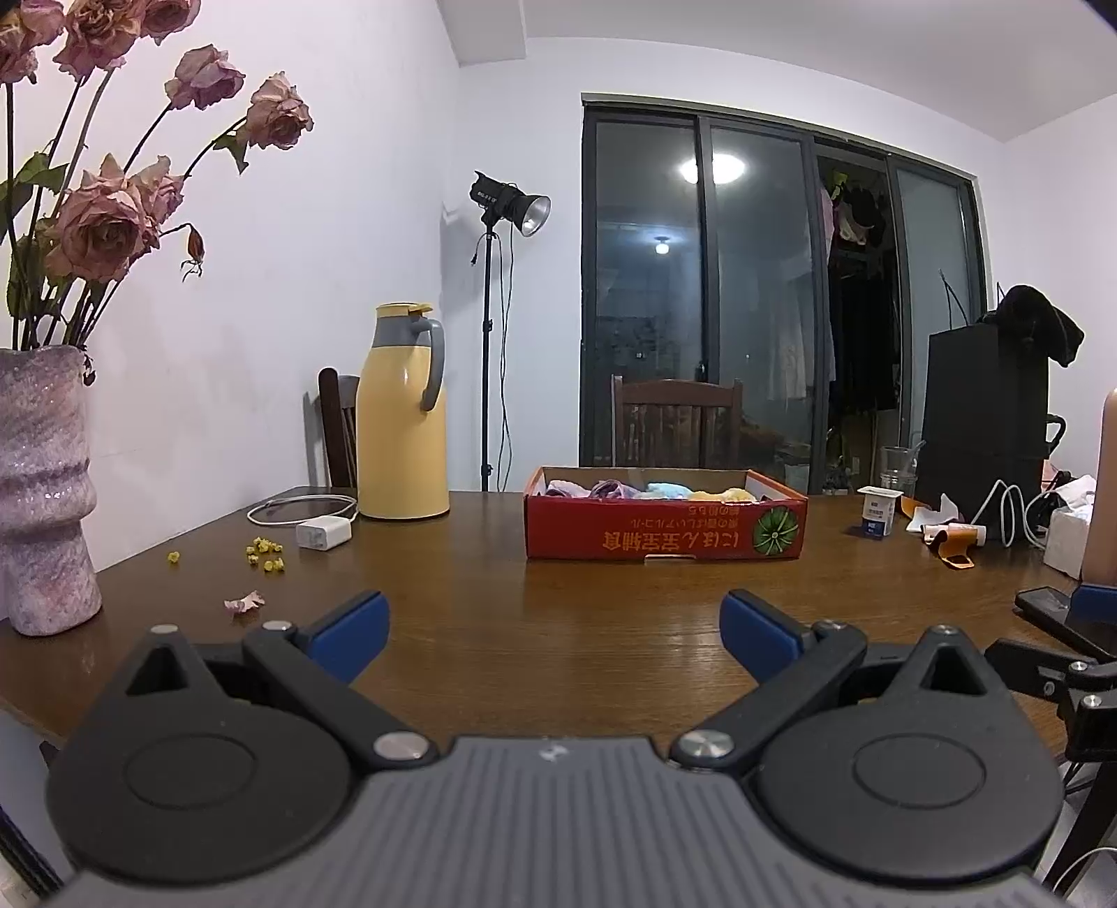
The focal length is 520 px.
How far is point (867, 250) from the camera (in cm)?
278.3
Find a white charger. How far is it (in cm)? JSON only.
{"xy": [322, 534], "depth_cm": 56.5}
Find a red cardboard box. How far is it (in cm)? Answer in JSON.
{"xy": [663, 534], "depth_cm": 55.8}
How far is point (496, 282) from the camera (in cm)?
212.6
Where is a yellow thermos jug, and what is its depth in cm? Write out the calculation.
Position in the image: (404, 412)
Opposite edges: (356, 413), (445, 410)
Apparent span = √((445 - 356)² + (413 - 410)²) = 89 px
True span ≈ 12.9 cm
Distance = focal length · true span / apparent span = 520 · 12.9 / 89 = 75.4 cm
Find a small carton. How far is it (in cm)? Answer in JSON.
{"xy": [877, 511], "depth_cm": 64.2}
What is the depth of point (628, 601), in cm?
45.5
